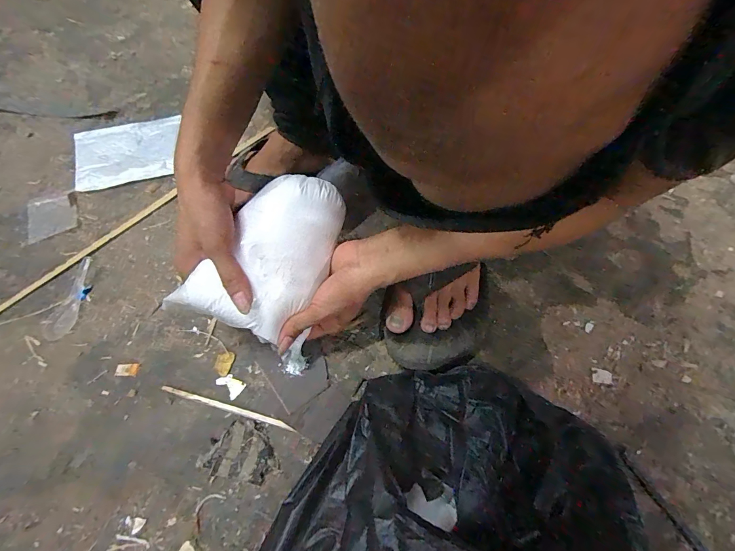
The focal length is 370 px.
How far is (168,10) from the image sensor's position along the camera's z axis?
2.625 ft

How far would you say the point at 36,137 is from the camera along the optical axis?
0.578m

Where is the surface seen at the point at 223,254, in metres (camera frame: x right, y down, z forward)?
(-0.126, -0.019, 0.319)

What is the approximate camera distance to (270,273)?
0.347 meters

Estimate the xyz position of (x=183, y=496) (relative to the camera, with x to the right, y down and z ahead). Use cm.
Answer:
(-17.4, 20.9, 34.6)

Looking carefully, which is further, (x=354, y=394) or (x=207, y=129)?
(x=354, y=394)

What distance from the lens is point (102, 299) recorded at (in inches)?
17.49

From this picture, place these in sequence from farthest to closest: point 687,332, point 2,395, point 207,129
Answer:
point 687,332 → point 2,395 → point 207,129

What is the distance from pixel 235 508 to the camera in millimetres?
342

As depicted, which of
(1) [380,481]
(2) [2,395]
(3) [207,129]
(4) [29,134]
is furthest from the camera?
(4) [29,134]

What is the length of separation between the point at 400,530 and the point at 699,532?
0.333 meters

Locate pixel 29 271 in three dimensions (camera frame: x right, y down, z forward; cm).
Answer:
(-42.3, -0.5, 45.7)

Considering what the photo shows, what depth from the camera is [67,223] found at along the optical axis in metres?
0.497

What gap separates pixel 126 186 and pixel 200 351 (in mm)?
294

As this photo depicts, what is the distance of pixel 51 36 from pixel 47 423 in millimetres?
784

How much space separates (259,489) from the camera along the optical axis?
35.0 centimetres

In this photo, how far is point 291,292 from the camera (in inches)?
14.00

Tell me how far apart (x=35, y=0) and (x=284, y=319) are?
1005mm

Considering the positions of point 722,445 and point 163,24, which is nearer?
point 722,445

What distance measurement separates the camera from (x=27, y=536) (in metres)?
0.327

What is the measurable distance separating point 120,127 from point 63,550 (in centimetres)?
56.0

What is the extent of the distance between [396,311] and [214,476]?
0.795 ft
